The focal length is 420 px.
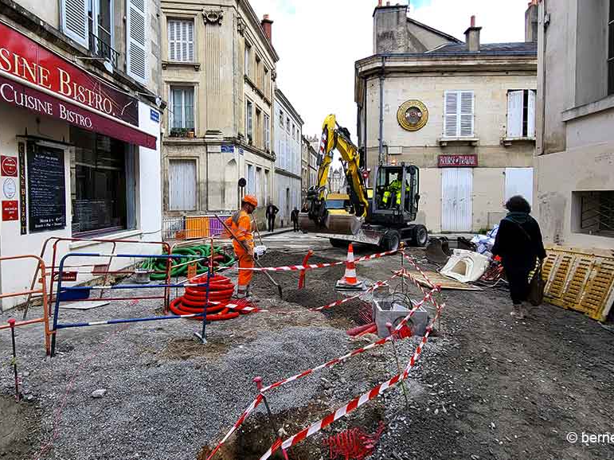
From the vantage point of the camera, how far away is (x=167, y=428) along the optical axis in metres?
2.83

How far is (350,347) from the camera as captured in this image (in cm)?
452

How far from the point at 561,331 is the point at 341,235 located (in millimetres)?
7499

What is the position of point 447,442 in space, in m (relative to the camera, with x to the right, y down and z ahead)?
(0.94, 1.43, 2.87)

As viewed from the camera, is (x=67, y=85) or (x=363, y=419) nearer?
(x=363, y=419)

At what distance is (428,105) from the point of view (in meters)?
19.2

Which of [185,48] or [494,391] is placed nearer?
[494,391]

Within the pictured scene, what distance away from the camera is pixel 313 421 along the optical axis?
3006 millimetres

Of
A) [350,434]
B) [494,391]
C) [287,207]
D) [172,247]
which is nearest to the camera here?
[350,434]

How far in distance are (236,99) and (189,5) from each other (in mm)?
4069

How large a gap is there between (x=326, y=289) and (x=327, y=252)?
4867 millimetres

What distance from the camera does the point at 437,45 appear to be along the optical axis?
23401mm

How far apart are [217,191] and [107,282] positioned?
10.2 meters

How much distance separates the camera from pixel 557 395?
12.0 feet

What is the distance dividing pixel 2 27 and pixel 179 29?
44.8 ft

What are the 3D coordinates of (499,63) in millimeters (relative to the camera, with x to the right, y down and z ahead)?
(8453, -7358, 18989)

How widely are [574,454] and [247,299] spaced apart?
15.3 feet

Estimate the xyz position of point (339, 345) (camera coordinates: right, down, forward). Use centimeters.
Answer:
(35, 125, 457)

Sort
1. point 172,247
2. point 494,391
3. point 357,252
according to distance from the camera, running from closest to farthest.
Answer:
point 494,391 → point 172,247 → point 357,252

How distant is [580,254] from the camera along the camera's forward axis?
6577 mm

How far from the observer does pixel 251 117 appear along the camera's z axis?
2062 cm

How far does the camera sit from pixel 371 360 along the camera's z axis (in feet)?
13.6

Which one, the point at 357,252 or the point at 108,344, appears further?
the point at 357,252
